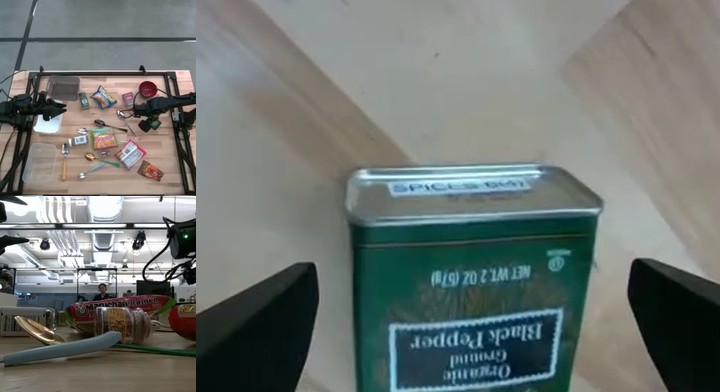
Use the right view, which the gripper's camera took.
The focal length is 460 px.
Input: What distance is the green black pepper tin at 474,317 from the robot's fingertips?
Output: 0.8 cm
